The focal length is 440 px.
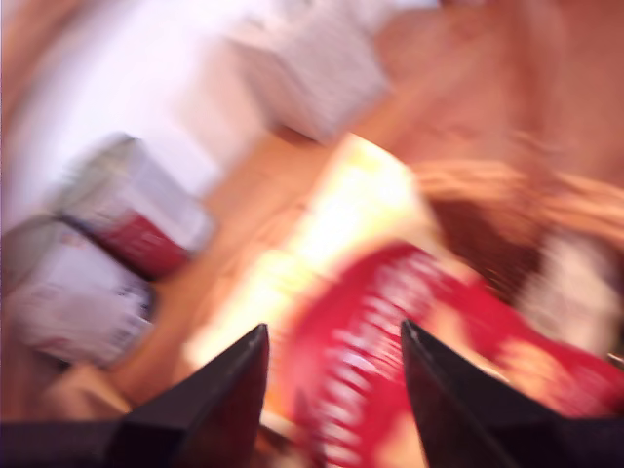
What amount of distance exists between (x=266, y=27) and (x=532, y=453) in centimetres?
43.3

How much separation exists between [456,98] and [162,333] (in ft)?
1.154

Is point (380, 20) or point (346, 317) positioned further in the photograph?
point (380, 20)

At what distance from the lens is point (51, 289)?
0.351m

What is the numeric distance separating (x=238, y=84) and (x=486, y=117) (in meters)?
0.286

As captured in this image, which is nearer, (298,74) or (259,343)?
(259,343)

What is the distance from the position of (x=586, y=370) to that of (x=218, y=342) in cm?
13.6

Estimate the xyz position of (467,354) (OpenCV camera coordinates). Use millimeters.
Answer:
(53, 41, 157)

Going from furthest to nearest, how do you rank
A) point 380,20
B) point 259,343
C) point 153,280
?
point 380,20 → point 153,280 → point 259,343

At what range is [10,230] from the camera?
16.68 inches

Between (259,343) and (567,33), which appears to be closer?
(259,343)

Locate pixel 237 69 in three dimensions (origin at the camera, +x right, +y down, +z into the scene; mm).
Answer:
(-94, -195, 509)

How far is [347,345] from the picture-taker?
6.50 inches

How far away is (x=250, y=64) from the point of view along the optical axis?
18.42 inches

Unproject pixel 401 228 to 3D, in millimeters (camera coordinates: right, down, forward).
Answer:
(34, -4, 179)

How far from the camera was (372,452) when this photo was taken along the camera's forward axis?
158mm

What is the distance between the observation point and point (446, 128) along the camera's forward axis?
0.399 meters

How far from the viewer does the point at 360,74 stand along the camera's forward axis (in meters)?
0.453

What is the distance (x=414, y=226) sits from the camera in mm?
180

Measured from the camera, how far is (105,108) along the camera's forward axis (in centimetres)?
44.9

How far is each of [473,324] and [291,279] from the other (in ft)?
0.240

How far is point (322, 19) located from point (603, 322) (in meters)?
0.352

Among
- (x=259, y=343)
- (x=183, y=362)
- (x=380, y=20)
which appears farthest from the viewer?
(x=380, y=20)
